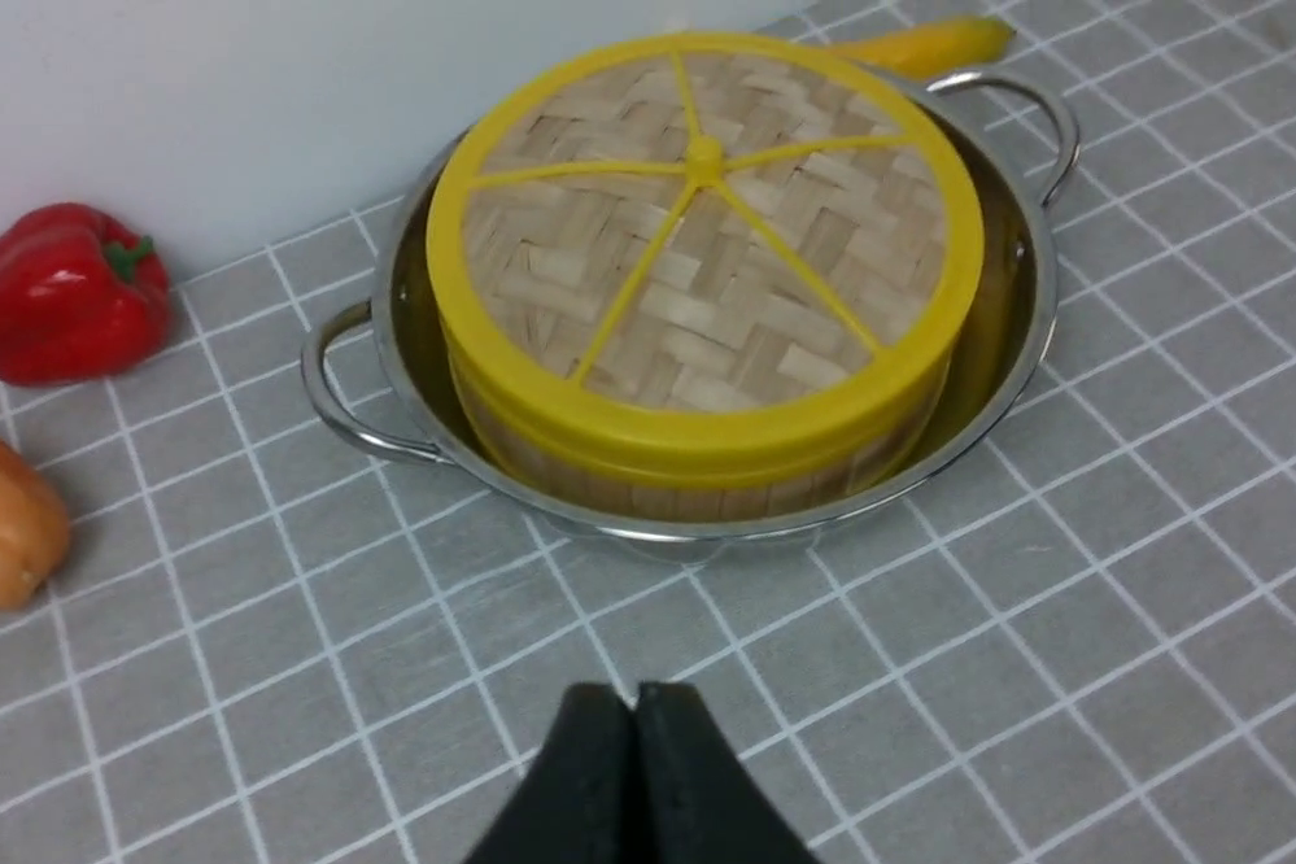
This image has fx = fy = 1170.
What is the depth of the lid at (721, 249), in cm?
44.1
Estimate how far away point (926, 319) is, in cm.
42.5
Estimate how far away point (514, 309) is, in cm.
42.6
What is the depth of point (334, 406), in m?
0.437
